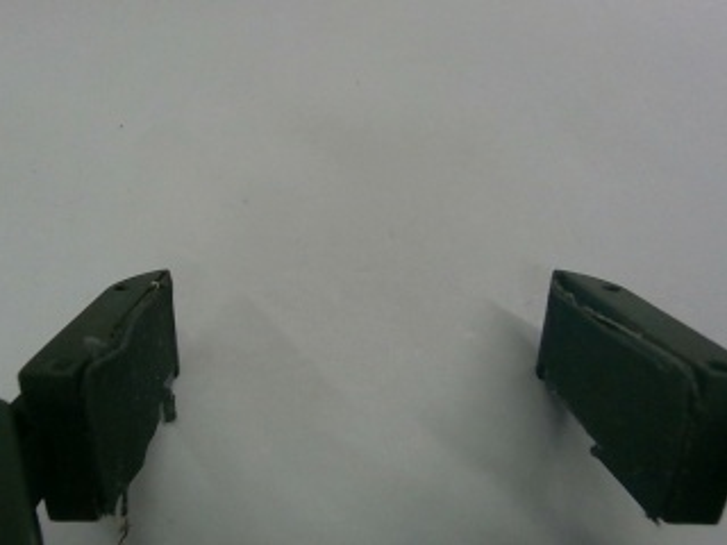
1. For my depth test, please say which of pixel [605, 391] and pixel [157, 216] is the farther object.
pixel [157, 216]
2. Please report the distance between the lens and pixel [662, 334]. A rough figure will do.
8 cm
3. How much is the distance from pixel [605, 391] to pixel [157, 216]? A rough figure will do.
12 cm
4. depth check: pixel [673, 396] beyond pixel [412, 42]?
no
